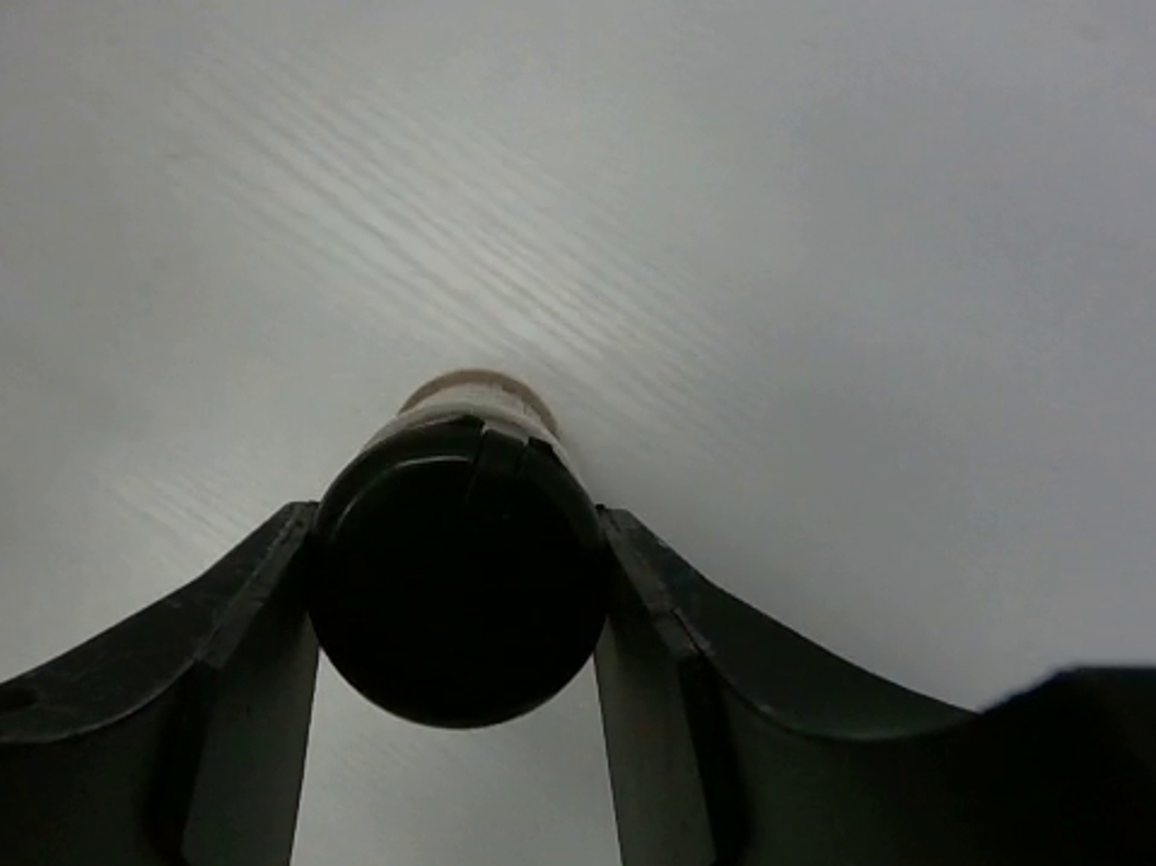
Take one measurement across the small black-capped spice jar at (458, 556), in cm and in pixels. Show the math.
True size ≈ 3.8 cm
Endpoints: (315, 622), (587, 497)
Size in pixels = √((587 − 315)² + (622 − 497)²) = 299 px
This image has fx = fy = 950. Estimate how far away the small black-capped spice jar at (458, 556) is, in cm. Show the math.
Distance from the camera = focal length × true size ÷ size in pixels = 950 × 3.8 ÷ 299 = 12.1 cm
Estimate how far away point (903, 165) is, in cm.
24.3
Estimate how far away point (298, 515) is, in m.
0.139
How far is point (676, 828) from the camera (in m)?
0.082
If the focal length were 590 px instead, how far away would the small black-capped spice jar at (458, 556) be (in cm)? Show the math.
Distance from the camera = focal length × true size ÷ size in pixels = 590 × 3.8 ÷ 299 = 7.5 cm
